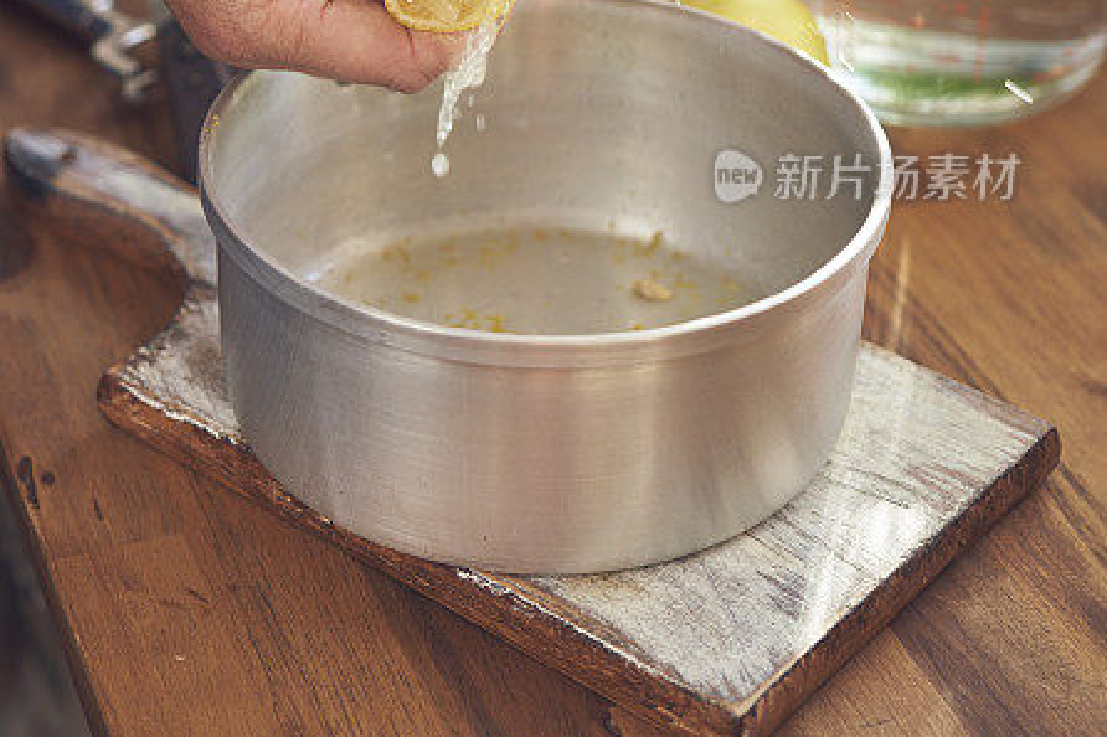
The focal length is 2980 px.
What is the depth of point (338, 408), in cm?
85.4
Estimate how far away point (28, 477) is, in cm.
93.0
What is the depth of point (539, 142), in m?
1.004
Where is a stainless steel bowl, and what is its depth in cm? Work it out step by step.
Location: (549, 393)
Edges: (227, 343), (882, 229)
Span in pixels = √((882 − 227)² + (343 − 229)²) = 665 px
Actual span ≈ 19.5 cm
Distance = focal length × actual span ÷ span in pixels = 2980 × 19.5 ÷ 665 = 87.4 cm
